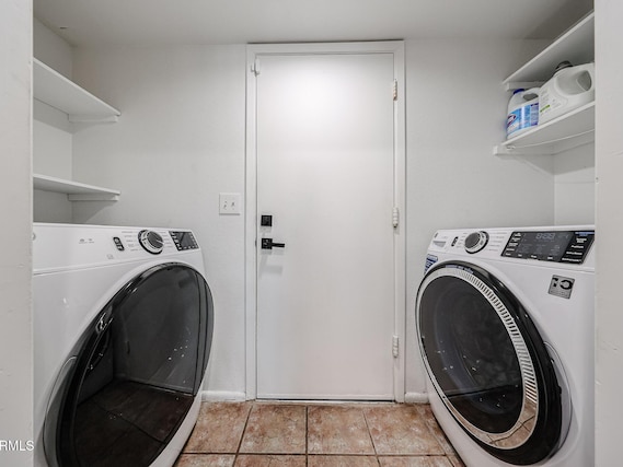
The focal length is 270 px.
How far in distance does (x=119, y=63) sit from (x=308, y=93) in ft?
3.48

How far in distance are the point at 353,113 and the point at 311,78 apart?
0.96ft

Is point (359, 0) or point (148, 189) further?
point (148, 189)

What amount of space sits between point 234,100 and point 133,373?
1324 mm

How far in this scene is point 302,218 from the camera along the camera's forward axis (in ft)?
4.71

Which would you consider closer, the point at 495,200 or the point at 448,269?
the point at 448,269

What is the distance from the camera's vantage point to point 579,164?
1.33m

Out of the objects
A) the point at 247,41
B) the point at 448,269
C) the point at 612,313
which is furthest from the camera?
the point at 247,41

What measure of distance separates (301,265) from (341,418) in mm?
773

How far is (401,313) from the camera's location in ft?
4.68

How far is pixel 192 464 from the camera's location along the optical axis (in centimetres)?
105

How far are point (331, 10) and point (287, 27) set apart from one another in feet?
0.77

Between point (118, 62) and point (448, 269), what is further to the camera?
point (118, 62)

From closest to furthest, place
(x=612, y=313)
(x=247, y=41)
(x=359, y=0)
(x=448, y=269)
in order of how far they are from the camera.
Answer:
(x=612, y=313) → (x=448, y=269) → (x=359, y=0) → (x=247, y=41)

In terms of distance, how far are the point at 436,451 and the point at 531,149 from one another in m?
1.52

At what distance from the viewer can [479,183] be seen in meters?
1.46

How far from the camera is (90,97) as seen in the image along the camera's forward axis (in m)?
1.27

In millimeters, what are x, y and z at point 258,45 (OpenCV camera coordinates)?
(-286, -1010, 1424)

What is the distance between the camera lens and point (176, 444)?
1034 mm

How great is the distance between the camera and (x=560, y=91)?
1120 millimetres

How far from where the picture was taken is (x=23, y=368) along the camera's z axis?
0.38 metres

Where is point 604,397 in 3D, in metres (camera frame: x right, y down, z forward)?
(0.46, 0.26, 0.43)

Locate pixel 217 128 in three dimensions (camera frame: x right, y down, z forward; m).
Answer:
(-0.52, -0.57, 1.44)
